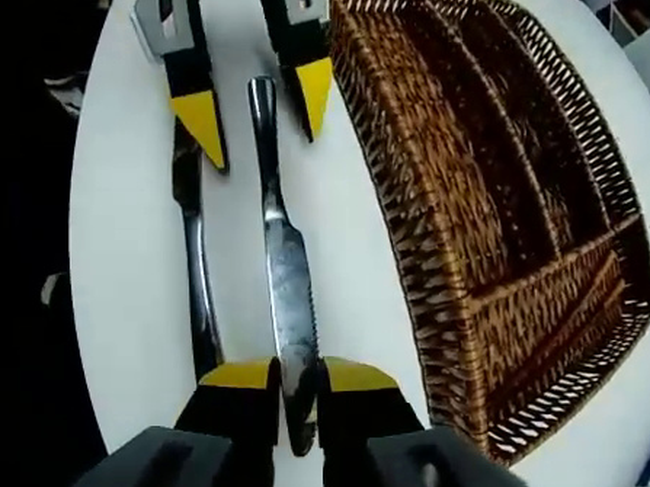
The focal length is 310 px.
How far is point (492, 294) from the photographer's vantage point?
0.430 ft

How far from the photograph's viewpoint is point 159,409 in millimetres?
140

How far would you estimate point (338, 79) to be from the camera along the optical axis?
0.20 m

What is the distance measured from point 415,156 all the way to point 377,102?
0.142 ft

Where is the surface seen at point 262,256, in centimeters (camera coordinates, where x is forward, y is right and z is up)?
(16.9, -3.5, -0.7)

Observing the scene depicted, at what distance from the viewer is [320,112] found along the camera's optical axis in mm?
165

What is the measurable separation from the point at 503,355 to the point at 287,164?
0.622 ft

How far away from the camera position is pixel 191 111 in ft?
0.44

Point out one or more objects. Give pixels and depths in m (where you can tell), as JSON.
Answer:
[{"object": "knife", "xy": [287, 284]}, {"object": "white table", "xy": [138, 223], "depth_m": 0.162}]

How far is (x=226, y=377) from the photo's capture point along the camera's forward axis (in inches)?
3.80

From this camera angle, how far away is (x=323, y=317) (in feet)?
0.54

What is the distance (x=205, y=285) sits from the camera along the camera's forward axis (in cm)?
16.0

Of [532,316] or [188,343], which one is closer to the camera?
[188,343]

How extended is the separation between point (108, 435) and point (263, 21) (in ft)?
1.11

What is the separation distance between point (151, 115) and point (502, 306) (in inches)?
10.75

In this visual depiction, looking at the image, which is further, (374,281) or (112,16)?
(112,16)

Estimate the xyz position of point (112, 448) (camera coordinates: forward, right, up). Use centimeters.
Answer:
(12.6, -12.7, -13.4)
